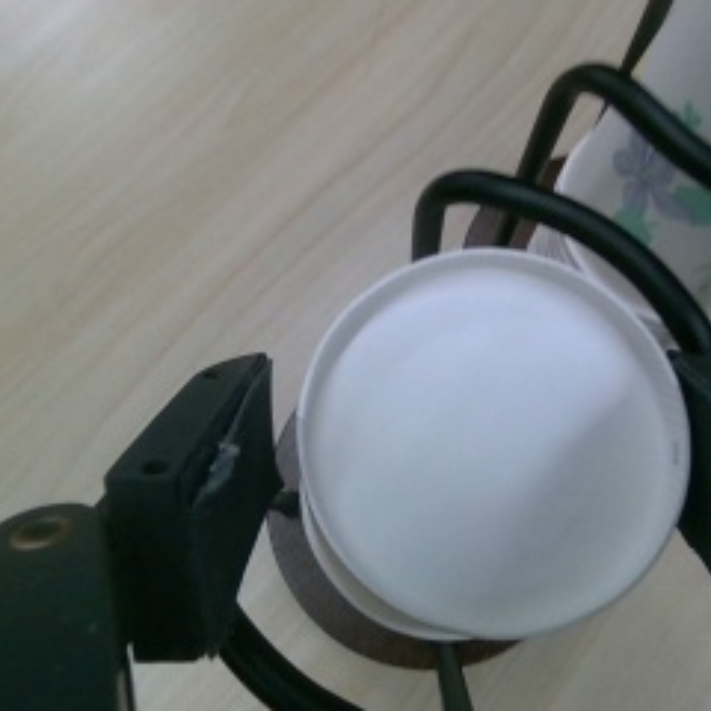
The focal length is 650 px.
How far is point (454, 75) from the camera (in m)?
0.28
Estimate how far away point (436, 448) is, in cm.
8.3
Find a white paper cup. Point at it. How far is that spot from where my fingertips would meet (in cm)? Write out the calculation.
Where the fingertips would meet: pixel (458, 398), depth ≈ 11.4 cm
White paper cup: pixel (496, 445), depth ≈ 8.2 cm
Ahead = object depth − fingertip depth = 8.2 − 11.4 = -3.2 cm
Right of the fingertips ≈ 0.2 cm
Down from the fingertips ≈ 0.4 cm
Straight-line distance = √(ahead² + right² + down²) = √((-3.2)² + 0.2² + 0.4²) = 3.2 cm
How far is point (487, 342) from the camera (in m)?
0.09
